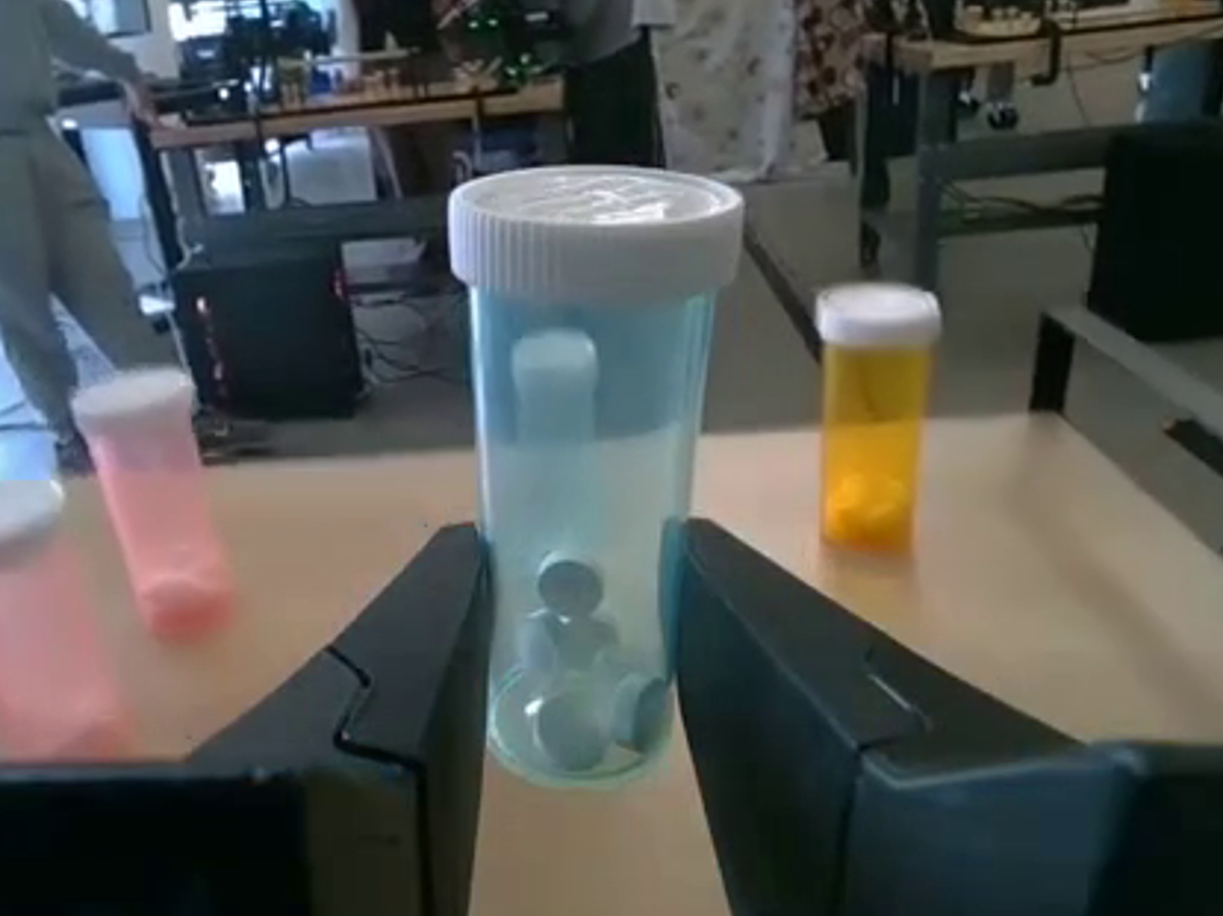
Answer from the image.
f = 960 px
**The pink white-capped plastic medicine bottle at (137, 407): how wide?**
around 2.2cm

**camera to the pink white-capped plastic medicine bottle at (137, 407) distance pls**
around 21.4cm

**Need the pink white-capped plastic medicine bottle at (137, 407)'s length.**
around 6.6cm

